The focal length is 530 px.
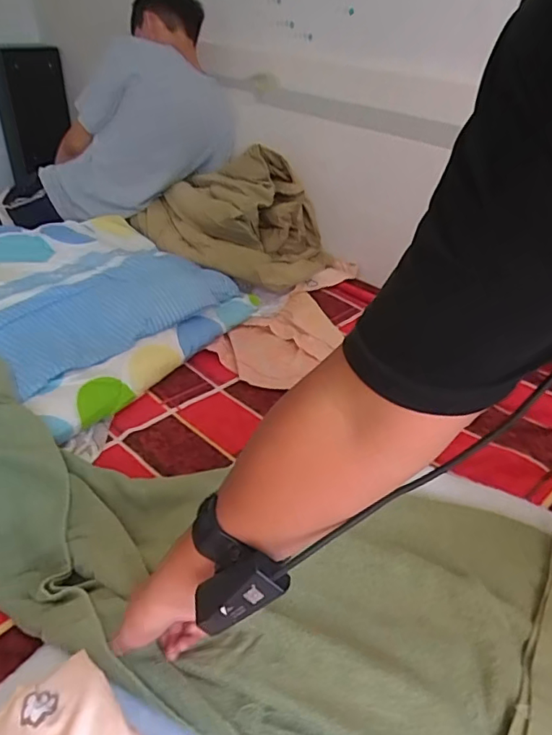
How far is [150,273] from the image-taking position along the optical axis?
1192mm

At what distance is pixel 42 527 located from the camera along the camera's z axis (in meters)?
0.743

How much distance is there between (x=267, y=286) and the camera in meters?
1.365

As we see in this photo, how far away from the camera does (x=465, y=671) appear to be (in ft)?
1.560

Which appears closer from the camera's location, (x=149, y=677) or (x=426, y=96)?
(x=149, y=677)

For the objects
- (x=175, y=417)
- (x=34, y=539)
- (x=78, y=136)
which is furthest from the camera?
(x=78, y=136)

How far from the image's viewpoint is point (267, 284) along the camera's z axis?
136.8 centimetres

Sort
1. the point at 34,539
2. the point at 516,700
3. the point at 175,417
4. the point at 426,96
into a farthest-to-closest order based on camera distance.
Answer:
the point at 426,96 > the point at 175,417 > the point at 34,539 > the point at 516,700

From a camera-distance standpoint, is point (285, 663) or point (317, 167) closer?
point (285, 663)

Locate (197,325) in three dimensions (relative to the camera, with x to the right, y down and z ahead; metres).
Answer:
(-0.174, -0.094, 1.170)

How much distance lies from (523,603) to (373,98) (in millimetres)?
1220

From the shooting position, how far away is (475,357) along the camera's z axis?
26.3 centimetres

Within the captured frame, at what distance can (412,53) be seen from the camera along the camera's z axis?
1.339 metres

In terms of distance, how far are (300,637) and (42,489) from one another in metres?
0.454

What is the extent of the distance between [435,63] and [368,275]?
1.727 ft

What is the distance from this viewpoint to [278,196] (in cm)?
138.4

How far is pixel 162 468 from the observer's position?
0.894 m

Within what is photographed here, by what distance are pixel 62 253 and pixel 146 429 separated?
52.1 cm

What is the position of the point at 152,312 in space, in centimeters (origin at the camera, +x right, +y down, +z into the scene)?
(-26.2, -11.8, 112.2)

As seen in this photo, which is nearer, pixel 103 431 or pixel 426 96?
pixel 103 431

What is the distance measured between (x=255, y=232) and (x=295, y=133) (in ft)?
0.897

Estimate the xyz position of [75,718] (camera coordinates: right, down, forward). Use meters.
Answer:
(-0.161, 0.282, 0.423)

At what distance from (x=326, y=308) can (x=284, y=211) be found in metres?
0.286
